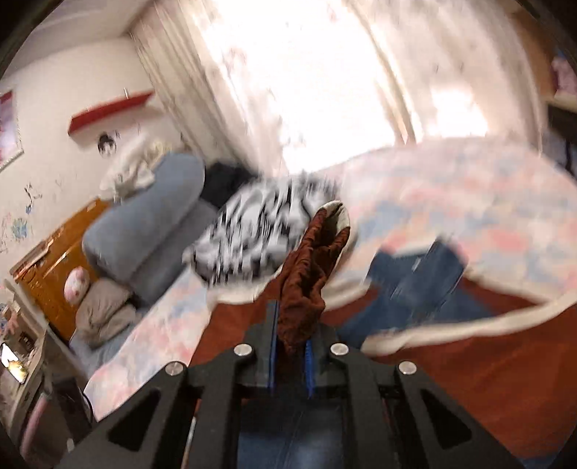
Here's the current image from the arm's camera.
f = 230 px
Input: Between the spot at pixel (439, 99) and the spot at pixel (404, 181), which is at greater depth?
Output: Looking at the spot at pixel (439, 99) and the spot at pixel (404, 181), the one further back is the spot at pixel (439, 99).
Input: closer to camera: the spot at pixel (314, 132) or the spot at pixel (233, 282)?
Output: Of the spot at pixel (314, 132) and the spot at pixel (233, 282), the shallower in depth is the spot at pixel (233, 282).
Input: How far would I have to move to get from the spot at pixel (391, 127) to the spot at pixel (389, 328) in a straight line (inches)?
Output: As the crow flies, the spot at pixel (391, 127) to the spot at pixel (389, 328) is 45.0 inches.
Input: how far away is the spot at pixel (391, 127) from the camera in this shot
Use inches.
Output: The distance from the camera to the spot at pixel (391, 127) is 41.3 inches.
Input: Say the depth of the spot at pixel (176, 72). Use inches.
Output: The distance from the camera to the spot at pixel (176, 72) is 46.1 inches.
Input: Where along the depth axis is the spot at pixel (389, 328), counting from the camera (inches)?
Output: The range from the camera to the spot at pixel (389, 328) is 11.2 inches.
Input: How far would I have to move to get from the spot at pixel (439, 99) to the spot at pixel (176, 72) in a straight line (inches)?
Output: The vector from the spot at pixel (439, 99) to the spot at pixel (176, 72) has a length of 67.4 inches.
